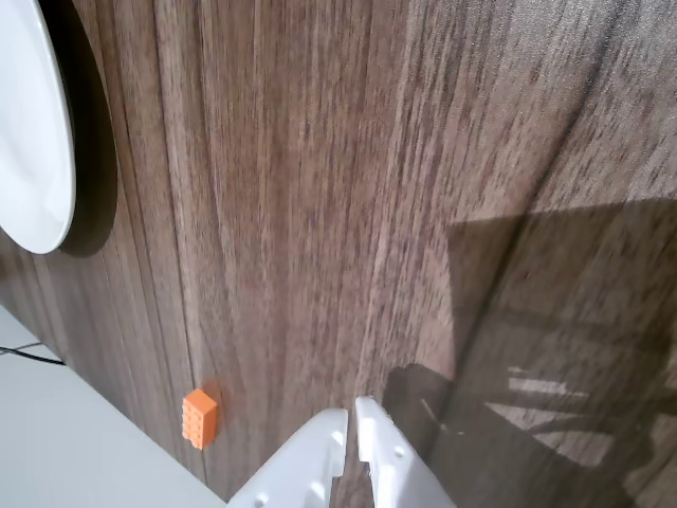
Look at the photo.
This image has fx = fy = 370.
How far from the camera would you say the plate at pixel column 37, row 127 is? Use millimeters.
221 mm
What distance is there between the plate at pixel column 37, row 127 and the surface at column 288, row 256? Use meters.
0.193 m
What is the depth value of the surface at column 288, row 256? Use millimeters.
142 mm
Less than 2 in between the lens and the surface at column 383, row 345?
Nope
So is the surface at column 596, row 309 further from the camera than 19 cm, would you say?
Nope
